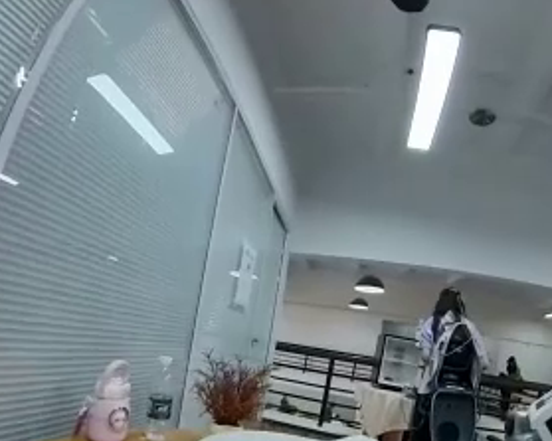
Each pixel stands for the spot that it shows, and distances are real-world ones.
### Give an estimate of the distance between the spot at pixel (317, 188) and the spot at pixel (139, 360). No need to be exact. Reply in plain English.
3.3 m

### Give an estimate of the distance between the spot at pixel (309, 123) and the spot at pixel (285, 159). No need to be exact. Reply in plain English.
0.7 m

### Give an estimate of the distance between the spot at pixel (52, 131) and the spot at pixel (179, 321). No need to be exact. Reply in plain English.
0.9 m

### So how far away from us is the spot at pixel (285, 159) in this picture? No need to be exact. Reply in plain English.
The depth is 3.3 m.

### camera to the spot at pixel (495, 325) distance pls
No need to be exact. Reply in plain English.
It's about 4.2 m away.

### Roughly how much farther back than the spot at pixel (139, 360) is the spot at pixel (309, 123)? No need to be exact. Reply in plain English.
About 2.7 m.

